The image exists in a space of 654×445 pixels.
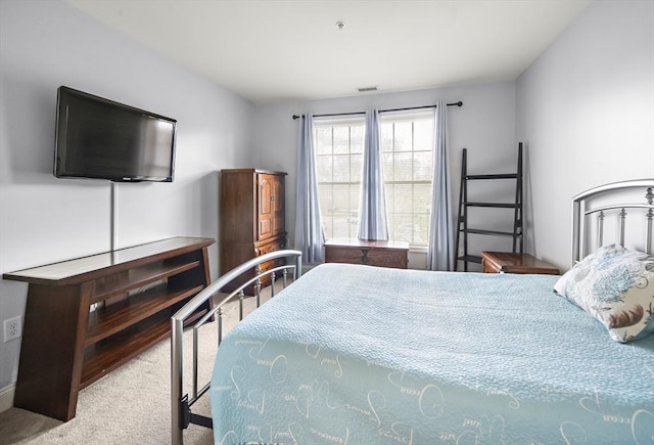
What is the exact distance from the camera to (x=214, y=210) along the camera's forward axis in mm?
3867

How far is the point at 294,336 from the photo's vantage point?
46.2 inches

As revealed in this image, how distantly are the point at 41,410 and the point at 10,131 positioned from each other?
5.46ft

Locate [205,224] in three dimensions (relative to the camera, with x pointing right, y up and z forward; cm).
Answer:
(-143, -2, 375)

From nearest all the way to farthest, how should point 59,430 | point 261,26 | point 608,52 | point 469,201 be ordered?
point 59,430
point 608,52
point 261,26
point 469,201

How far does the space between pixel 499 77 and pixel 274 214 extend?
3156 millimetres

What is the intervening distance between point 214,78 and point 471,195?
3.40 m

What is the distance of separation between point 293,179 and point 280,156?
15.9 inches

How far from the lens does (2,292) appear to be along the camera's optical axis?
1876 mm

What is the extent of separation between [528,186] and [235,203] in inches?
131

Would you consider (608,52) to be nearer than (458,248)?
Yes

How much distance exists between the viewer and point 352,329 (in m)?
1.26

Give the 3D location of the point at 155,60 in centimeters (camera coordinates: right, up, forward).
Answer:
(-162, 153, 299)

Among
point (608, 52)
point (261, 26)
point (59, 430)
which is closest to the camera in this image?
point (59, 430)

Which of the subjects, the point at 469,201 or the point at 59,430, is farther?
the point at 469,201

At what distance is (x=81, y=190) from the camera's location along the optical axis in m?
2.34

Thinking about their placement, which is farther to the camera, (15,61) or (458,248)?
(458,248)

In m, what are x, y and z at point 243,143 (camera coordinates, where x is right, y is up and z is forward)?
(-1.17, 1.11, 4.46)

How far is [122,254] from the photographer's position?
7.97 ft

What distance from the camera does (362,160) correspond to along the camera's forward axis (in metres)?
4.33

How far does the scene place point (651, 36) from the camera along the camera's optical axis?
5.60ft

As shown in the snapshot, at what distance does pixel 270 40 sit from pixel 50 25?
153 cm

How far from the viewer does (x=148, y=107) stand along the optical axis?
115 inches
